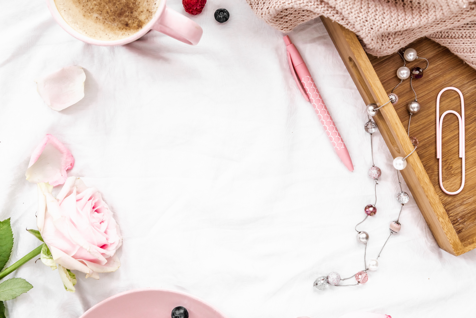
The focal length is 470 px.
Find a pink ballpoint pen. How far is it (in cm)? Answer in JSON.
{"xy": [316, 101], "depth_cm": 45.0}
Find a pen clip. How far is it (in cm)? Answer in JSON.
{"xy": [296, 76], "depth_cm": 45.3}
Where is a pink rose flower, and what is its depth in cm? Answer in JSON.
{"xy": [78, 228], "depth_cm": 40.9}
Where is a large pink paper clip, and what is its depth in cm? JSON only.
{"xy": [461, 137], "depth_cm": 43.6}
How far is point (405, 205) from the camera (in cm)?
46.0
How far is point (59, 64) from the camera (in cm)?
44.6
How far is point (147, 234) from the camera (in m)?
0.448
